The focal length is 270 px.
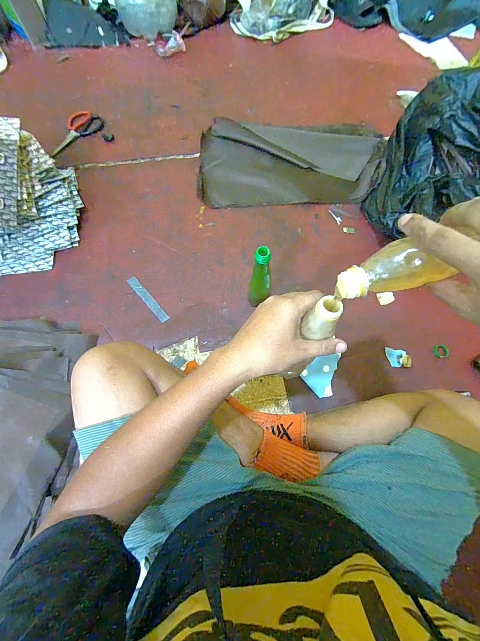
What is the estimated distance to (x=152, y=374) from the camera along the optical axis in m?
0.438

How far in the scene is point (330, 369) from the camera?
64.9cm

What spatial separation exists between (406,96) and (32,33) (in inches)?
65.35

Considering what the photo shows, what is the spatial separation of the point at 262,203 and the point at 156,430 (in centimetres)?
75.9

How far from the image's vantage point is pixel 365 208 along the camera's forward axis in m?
0.820

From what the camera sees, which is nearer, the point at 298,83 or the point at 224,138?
the point at 224,138

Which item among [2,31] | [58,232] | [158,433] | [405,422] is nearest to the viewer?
[158,433]

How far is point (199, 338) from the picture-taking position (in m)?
0.681

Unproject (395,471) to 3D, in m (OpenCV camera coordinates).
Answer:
(0.242, 0.234, 0.424)

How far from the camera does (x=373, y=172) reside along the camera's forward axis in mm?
864

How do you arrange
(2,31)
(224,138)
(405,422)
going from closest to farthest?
(405,422)
(224,138)
(2,31)

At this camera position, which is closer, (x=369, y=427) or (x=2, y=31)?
(x=369, y=427)

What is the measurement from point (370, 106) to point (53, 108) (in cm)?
129.1

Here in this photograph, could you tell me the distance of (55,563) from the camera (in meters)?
0.214

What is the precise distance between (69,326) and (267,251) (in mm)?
543

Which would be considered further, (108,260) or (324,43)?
(324,43)

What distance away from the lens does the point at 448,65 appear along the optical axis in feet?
4.099

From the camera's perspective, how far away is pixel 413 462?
0.422 metres

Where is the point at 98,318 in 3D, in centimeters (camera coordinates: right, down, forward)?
(-36.9, -0.5, 70.8)

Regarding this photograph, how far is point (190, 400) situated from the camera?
286 mm

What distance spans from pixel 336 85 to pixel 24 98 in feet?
4.317

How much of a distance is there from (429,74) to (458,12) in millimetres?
725

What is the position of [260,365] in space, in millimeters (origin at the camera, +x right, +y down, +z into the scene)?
(22, 49, 294)
